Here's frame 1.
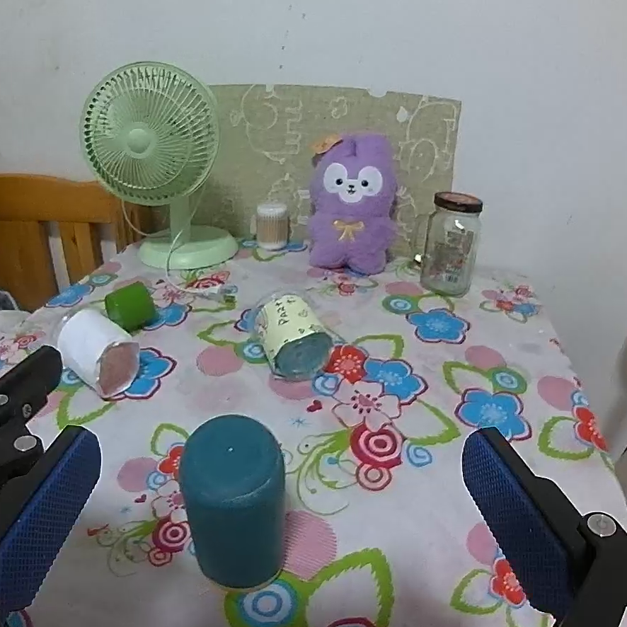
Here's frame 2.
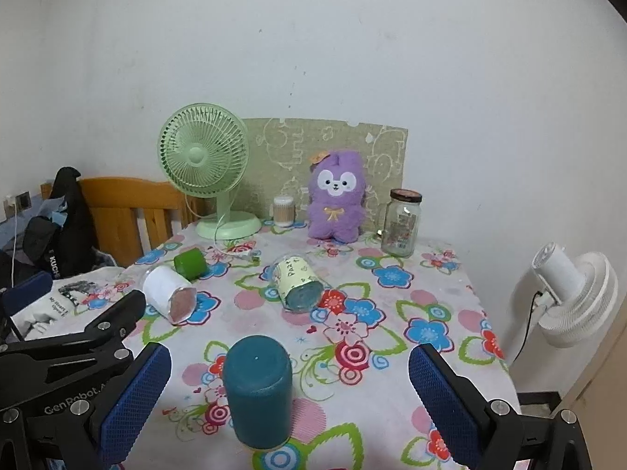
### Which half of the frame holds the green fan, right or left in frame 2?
left

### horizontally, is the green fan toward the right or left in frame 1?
left

